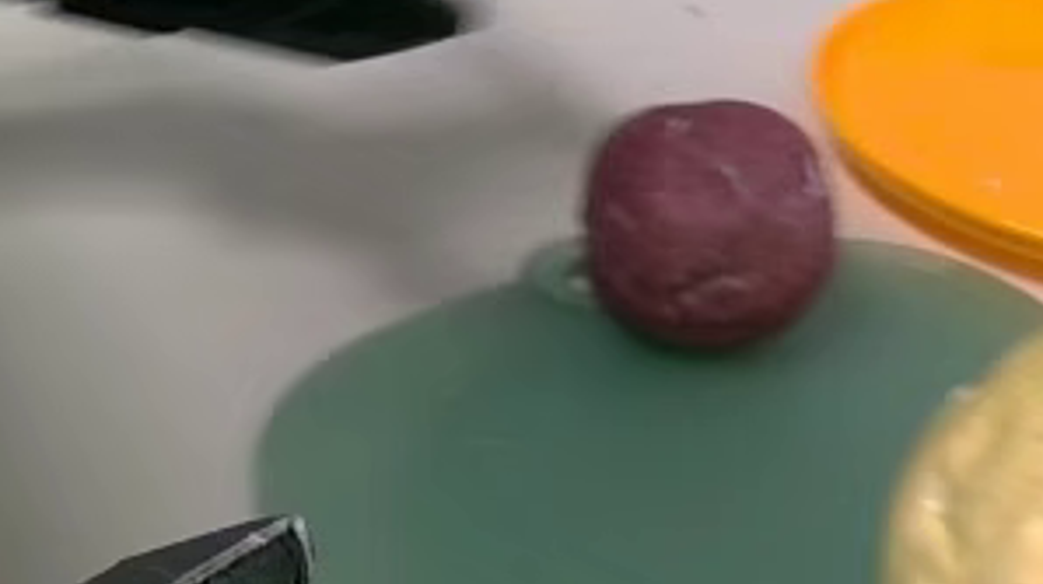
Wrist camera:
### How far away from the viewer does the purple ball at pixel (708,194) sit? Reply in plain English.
Relative to the camera, the purple ball at pixel (708,194) sits at a depth of 0.299 meters.

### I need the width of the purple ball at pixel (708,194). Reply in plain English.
The physical width of the purple ball at pixel (708,194) comes out to 0.054 meters.

